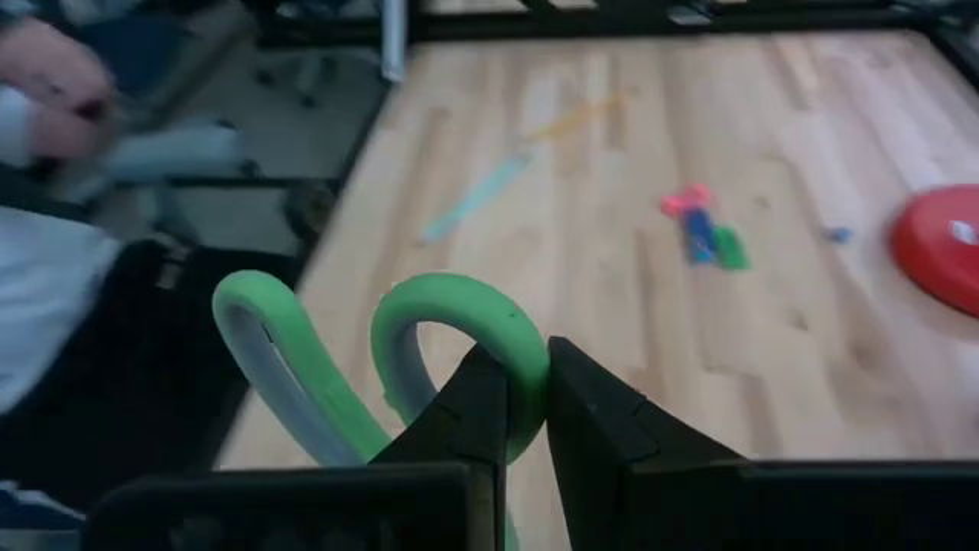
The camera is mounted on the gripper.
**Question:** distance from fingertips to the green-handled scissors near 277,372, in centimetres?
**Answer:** 6.6 centimetres

